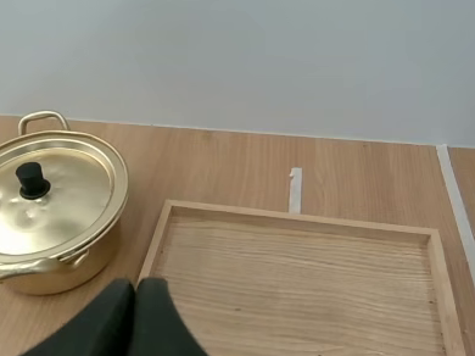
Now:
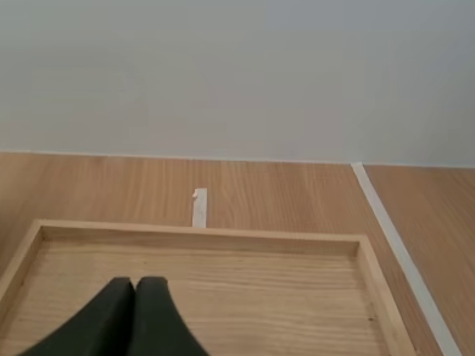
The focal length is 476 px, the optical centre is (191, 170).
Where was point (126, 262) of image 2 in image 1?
[237, 238]
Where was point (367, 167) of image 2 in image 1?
[450, 150]
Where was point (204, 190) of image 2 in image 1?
[299, 170]
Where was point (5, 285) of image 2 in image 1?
[152, 257]
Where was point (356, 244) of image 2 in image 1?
[427, 236]
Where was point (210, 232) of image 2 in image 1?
[303, 218]
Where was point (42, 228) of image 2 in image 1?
[172, 208]
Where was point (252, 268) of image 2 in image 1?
[338, 250]
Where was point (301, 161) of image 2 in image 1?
[388, 141]
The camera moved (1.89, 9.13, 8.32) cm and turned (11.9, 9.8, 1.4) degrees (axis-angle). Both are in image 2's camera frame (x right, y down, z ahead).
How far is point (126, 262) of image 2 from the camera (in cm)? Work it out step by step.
In image 1: (237, 238)
Lens distortion: small
With the camera's turn undone = (237, 238) rotated by (-11.9, -9.8, -1.4) degrees = (158, 343)
Disparity in y = 343 - 262 = 81 px
Pixels from centre = 343 - 170 = 173 px
Depth = (focal length * move down - pixels from centre * move ahead) / disparity = (476 * 9.13 - 173 * 8.32) / 81 = (4345.88 - 1439.36) / 81 = 2906.52 / 81 = 35.9 cm
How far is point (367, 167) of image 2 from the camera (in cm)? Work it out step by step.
In image 1: (450, 150)
Lens distortion: small
With the camera's turn undone = (450, 150) rotated by (-11.9, -9.8, -1.4) degrees = (355, 243)
Disparity in y = 243 - 167 = 76 px
Pixels from centre = 243 - 170 = 73 px
Depth = (focal length * move down - pixels from centre * move ahead) / disparity = (476 * 9.13 - 73 * 8.32) / 76 = (4345.88 - 607.36) / 76 = 3738.52 / 76 = 49.2 cm
